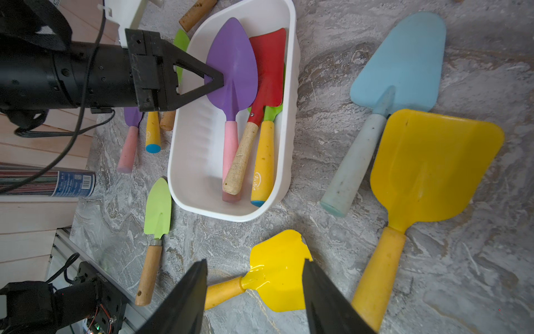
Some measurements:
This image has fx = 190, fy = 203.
**A person facing toward the camera: which side of the yellow handle at x=266, y=162 is the blue shovel at x=401, y=63 on for them, right or left?**
left

**If the robot pushed the larger yellow shovel at x=433, y=164 sideways toward the small yellow shovel at x=277, y=272, would it push to the right or left, as seen by the camera?**
left

**Would a robot be mistaken if it reported that the larger yellow shovel at x=433, y=164 appears right of the purple shovel at x=234, y=63 in the camera image?**
no

**From the camera's spot, on which side of the yellow handle at x=266, y=162 should I tell someone to look for the blue shovel at x=401, y=63, right or left?**
right

